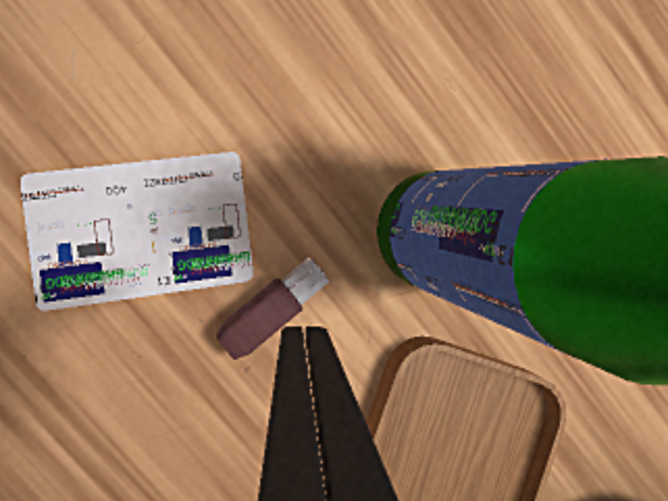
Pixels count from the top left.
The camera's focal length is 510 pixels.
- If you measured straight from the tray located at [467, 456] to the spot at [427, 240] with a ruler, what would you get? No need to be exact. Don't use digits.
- One hundred seventeen millimetres.
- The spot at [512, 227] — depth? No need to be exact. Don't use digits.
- One hundred thirty-six millimetres.
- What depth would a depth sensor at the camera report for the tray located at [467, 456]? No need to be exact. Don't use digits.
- Two hundred forty-five millimetres.
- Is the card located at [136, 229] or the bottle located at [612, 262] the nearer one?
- The bottle.
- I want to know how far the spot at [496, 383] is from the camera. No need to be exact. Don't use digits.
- Two hundred forty-five millimetres.
